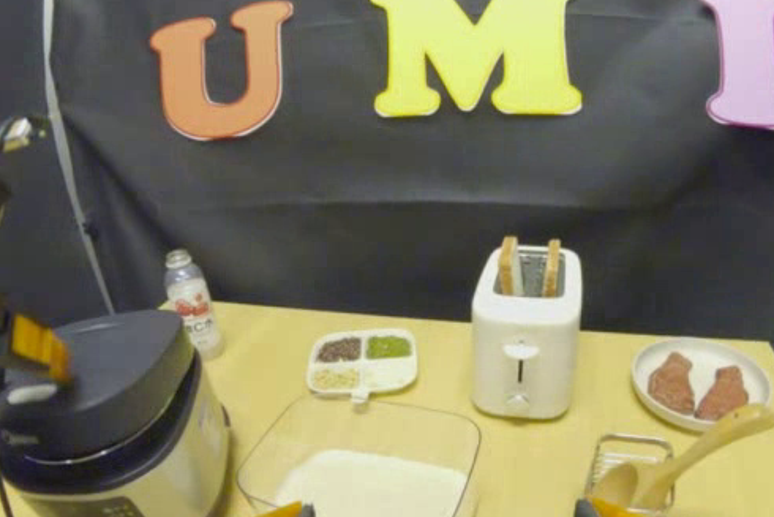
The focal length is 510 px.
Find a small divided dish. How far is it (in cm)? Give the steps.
Position in the image: (362, 361)
Edge pixels: (307, 369), (419, 360)
Apparent span = sqrt((419 - 307)^2 + (369 - 360)^2) = 112 px
Physical span: about 16.3 cm
Depth = focal length * physical span / apparent span = 510 * 16.3 / 112 = 74.2 cm
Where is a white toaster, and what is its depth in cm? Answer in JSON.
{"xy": [526, 353], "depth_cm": 55.1}
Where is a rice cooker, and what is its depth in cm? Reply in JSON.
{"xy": [112, 432], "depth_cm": 31.9}
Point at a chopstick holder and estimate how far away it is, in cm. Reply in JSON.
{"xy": [631, 471], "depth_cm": 40.4}
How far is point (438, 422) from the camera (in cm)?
59.2
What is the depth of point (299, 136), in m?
0.848
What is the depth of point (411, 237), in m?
0.898
